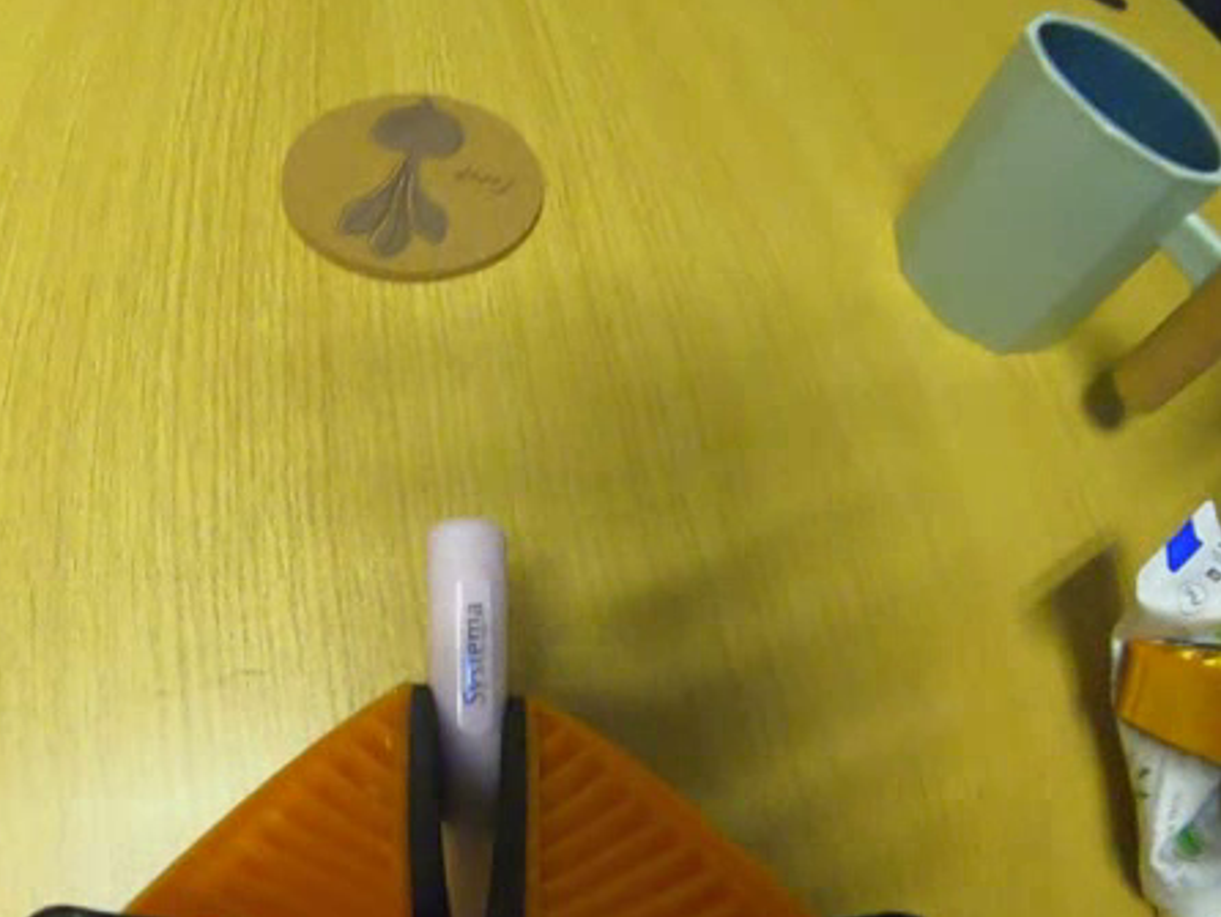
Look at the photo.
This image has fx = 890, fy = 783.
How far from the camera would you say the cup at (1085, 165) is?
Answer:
19.4 centimeters
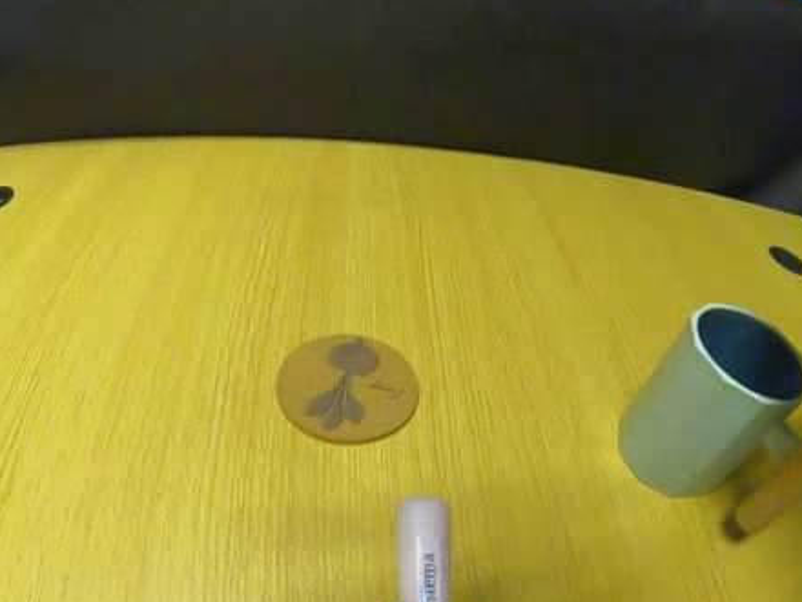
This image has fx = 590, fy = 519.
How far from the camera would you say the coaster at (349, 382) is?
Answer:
35.9 centimeters
